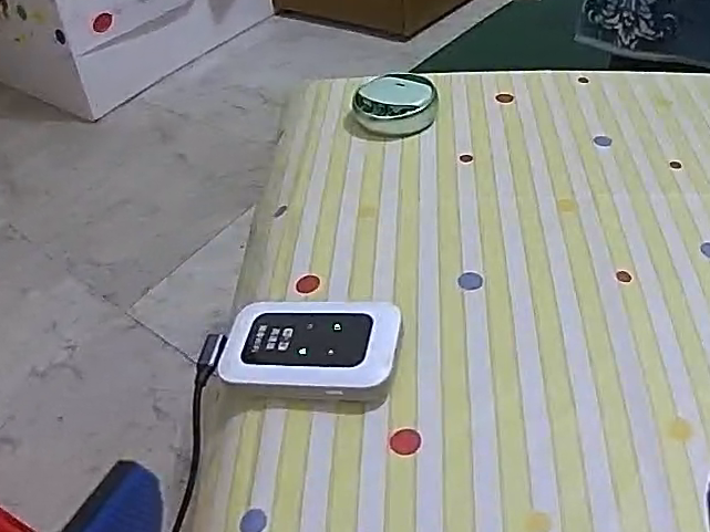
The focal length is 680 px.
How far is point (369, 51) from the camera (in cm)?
157.2
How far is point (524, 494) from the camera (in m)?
0.310
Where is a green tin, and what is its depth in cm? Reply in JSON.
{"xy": [394, 102], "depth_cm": 52.5}
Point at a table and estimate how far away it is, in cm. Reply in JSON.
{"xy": [603, 310], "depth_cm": 39.4}
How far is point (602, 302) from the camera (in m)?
0.397
